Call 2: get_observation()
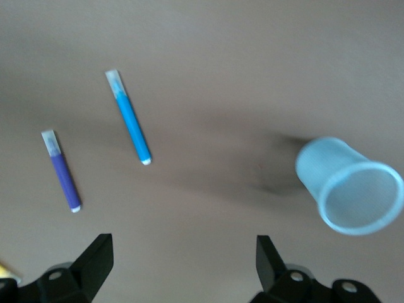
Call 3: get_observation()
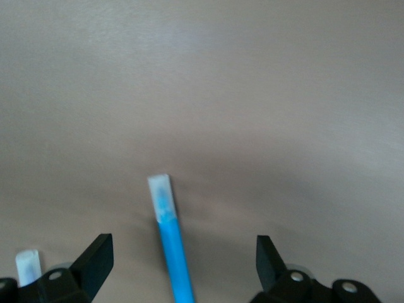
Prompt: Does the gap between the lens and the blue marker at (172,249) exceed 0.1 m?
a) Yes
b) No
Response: a

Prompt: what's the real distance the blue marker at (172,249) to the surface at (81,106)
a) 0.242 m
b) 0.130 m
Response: b

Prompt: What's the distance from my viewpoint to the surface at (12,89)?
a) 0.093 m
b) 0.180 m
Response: b

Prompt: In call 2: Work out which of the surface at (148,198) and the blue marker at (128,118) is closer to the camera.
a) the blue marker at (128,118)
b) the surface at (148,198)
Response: a

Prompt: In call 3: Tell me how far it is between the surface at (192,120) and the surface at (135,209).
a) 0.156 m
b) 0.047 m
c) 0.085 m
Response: c

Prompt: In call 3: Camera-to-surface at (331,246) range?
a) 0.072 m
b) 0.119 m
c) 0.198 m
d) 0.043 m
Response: c

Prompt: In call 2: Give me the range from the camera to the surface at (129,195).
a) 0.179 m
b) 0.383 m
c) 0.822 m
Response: b

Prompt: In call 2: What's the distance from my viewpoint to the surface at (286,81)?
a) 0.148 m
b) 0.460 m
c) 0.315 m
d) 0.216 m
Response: c

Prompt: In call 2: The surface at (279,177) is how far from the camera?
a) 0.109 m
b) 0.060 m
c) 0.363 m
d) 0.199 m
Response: c

